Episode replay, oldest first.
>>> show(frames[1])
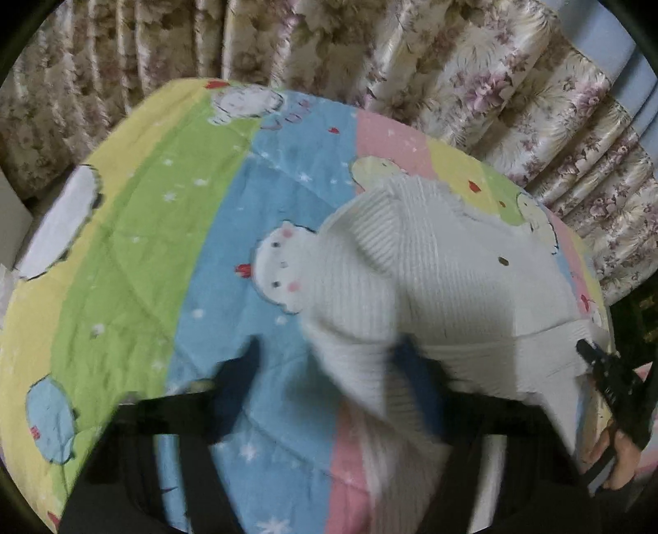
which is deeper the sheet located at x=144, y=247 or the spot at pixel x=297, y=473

Between the sheet located at x=144, y=247 and the spot at pixel x=297, y=473, the object deeper in the scene is the sheet located at x=144, y=247.

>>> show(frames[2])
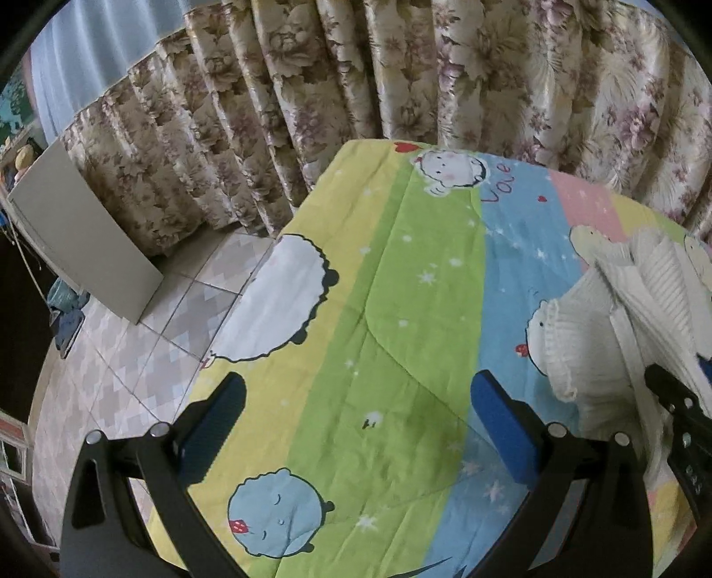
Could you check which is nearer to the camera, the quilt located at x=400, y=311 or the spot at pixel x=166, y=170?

Of the spot at pixel x=166, y=170 and the quilt located at x=400, y=311, the one nearer the lens is the quilt located at x=400, y=311.

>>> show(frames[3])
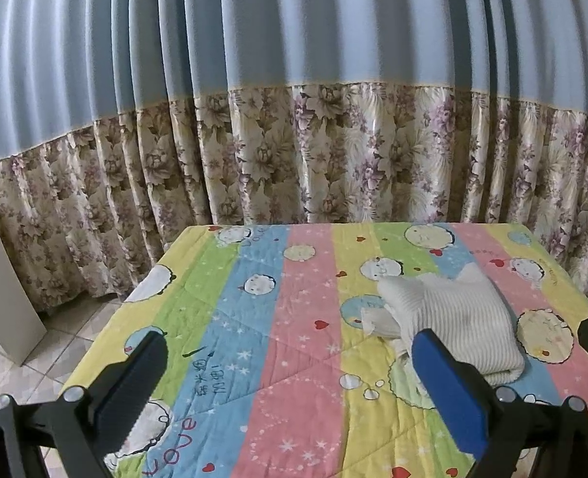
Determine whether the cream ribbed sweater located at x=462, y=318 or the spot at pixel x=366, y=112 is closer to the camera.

Between the cream ribbed sweater located at x=462, y=318 and the spot at pixel x=366, y=112, the one more in the foreground is the cream ribbed sweater located at x=462, y=318.

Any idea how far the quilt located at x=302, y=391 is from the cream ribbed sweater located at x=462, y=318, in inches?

The 3D distance between the quilt located at x=302, y=391 and the cream ribbed sweater located at x=462, y=318 comes to 9.8 inches.

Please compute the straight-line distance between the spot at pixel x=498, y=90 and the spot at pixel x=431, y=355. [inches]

As the crow flies, the spot at pixel x=498, y=90 to the spot at pixel x=431, y=355 is 40.3 inches.

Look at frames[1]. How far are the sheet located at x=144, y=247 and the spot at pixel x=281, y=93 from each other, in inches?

distance from the sheet located at x=144, y=247 to the spot at pixel x=281, y=93 is roughly 11.4 inches

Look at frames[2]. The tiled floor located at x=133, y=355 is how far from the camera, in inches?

Judging by eye, the tiled floor located at x=133, y=355 is 36.7 inches from the camera.

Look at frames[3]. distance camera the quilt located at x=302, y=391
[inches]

The quilt located at x=302, y=391 has a depth from the camera of 14.3 inches.

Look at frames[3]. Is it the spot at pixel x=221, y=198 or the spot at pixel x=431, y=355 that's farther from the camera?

Out of the spot at pixel x=221, y=198 and the spot at pixel x=431, y=355, the one further from the camera is the spot at pixel x=221, y=198.

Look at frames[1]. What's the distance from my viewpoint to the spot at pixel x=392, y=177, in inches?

The depth of the spot at pixel x=392, y=177 is 9.5 inches.

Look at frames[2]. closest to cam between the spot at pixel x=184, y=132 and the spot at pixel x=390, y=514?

Looking at the spot at pixel x=184, y=132 and the spot at pixel x=390, y=514, the camera sits closer to the spot at pixel x=390, y=514.

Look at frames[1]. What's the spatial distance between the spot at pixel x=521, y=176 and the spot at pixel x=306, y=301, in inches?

The spot at pixel x=521, y=176 and the spot at pixel x=306, y=301 sit about 26.8 inches from each other.

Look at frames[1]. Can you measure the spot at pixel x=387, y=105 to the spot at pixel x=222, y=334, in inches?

Going straight from the spot at pixel x=387, y=105 to the spot at pixel x=222, y=334 covers 22.5 inches.

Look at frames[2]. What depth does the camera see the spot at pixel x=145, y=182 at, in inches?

The distance between the lens and the spot at pixel x=145, y=182 is 36.1 inches.

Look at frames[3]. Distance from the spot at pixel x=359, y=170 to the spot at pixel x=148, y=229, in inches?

Between the spot at pixel x=148, y=229 and the spot at pixel x=359, y=170, the distance is 32.4 inches.

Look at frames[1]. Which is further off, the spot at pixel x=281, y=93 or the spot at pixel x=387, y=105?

Of the spot at pixel x=281, y=93 and the spot at pixel x=387, y=105, the more distant from the viewpoint is the spot at pixel x=387, y=105.

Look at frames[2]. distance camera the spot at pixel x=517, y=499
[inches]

The estimated depth of the spot at pixel x=517, y=499 from the camera is 4.7 inches.

